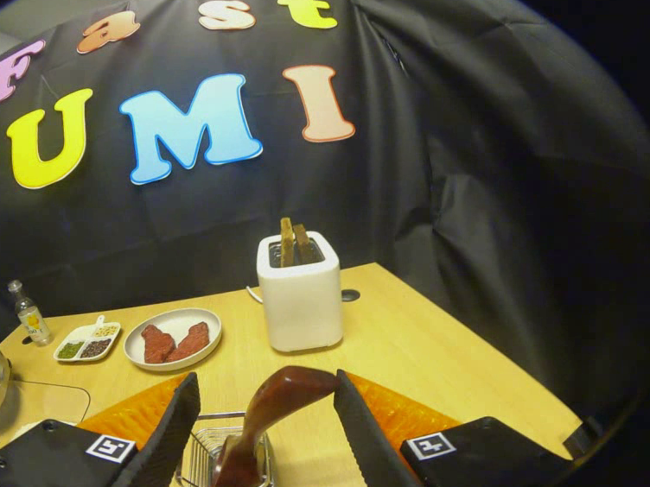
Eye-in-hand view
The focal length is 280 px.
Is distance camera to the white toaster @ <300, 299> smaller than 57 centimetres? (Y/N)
Y
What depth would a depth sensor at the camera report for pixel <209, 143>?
63.4 centimetres
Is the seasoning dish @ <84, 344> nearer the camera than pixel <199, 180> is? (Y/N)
Y
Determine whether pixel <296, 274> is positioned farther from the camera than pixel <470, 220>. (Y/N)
N
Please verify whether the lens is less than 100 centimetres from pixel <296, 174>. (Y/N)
Y
